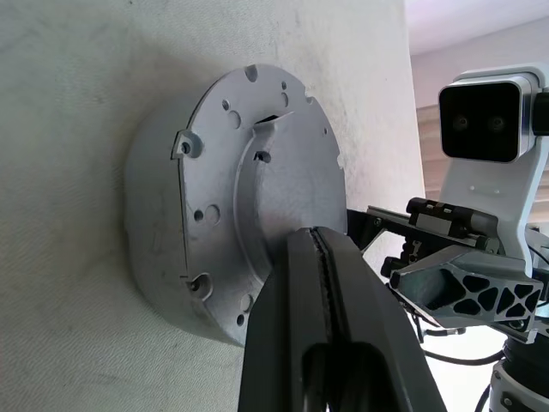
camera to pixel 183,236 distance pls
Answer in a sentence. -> The camera sees pixel 183,236 at a depth of 8.1cm.
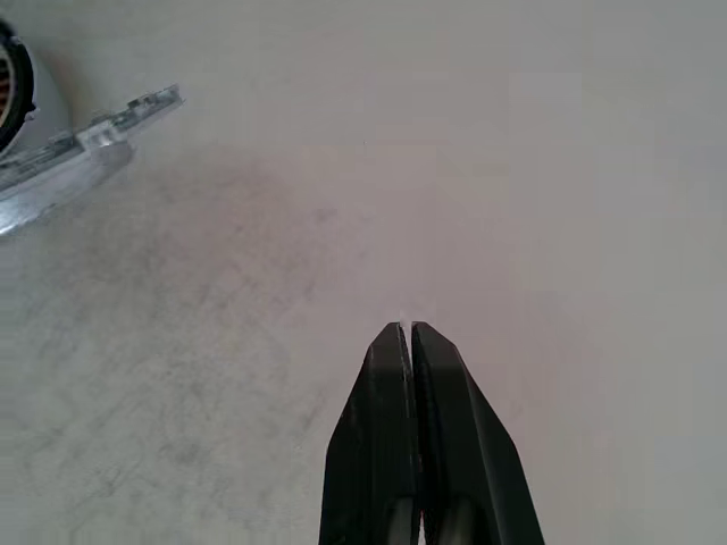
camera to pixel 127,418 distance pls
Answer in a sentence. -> The camera sees pixel 127,418 at a depth of 16.8cm.
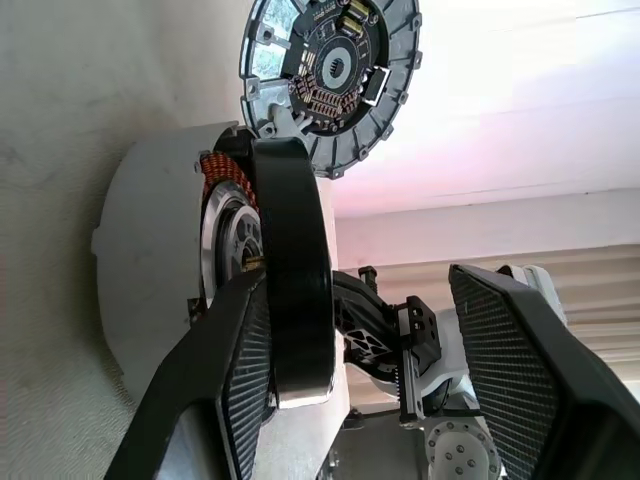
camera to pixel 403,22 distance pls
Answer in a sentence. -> The camera sees pixel 403,22 at a depth of 15.9cm.
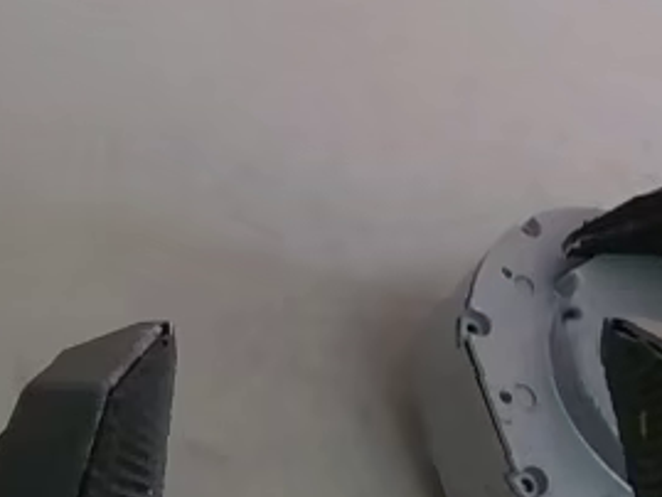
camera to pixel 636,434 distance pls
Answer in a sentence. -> The camera sees pixel 636,434 at a depth of 9.9cm.
